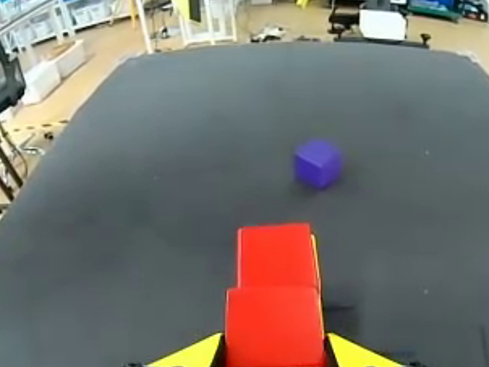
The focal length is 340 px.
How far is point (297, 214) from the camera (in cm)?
29.7
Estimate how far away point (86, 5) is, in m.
3.23
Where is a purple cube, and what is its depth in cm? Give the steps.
Pixel: (318, 160)
Edges: (318, 139), (318, 188)
Span in pixels = 188 − 139 = 49 px
True span ≈ 4.6 cm
Depth = focal length × true span ÷ span in pixels = 340 × 4.6 ÷ 49 = 31.9 cm
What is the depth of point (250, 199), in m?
0.31
